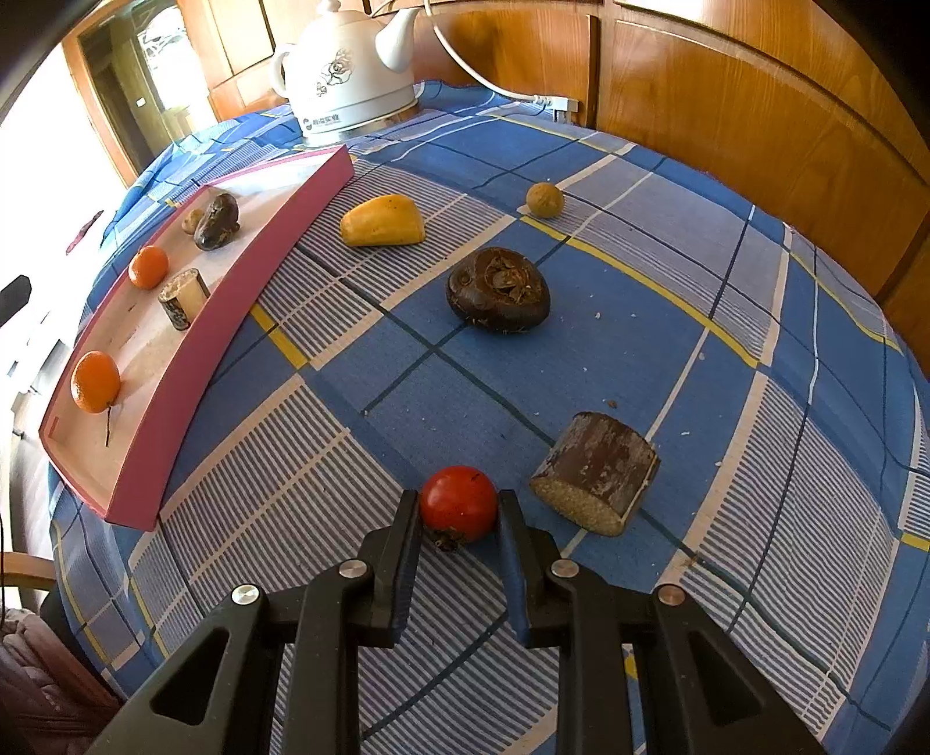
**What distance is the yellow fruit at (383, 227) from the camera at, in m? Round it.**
About 0.17 metres.

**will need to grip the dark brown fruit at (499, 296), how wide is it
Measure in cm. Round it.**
About 5 centimetres.

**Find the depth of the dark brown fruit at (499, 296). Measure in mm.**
About 143 millimetres.

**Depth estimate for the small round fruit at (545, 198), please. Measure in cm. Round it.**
About 18 centimetres.

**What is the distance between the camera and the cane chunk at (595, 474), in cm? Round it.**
About 9 centimetres.

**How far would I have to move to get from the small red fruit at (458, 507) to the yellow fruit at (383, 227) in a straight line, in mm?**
About 151 millimetres.

